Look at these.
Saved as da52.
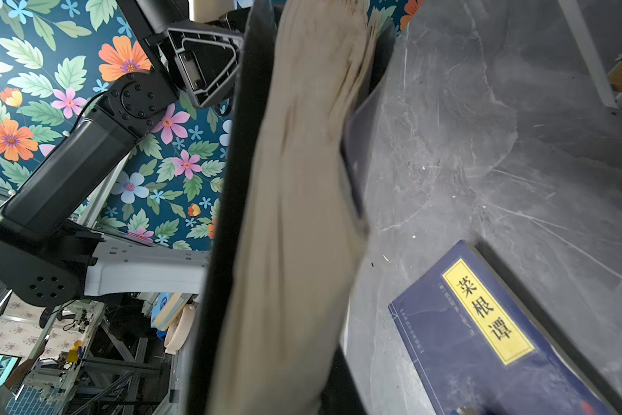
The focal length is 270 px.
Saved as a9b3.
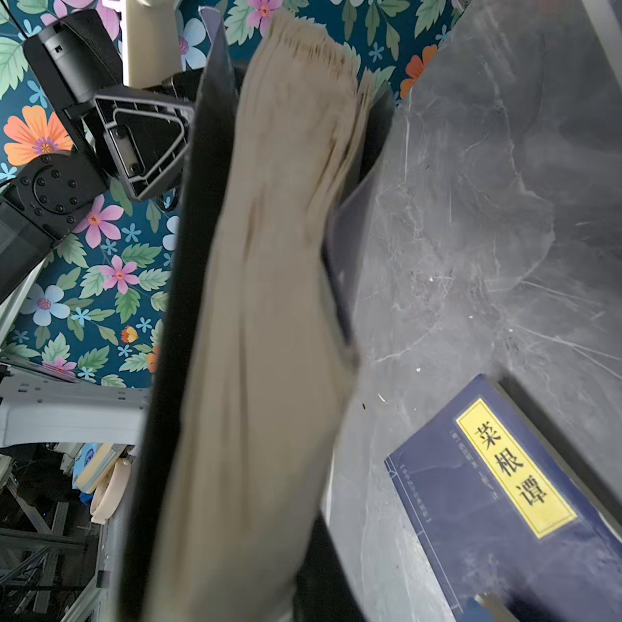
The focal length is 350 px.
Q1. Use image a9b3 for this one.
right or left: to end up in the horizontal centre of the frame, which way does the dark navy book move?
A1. left

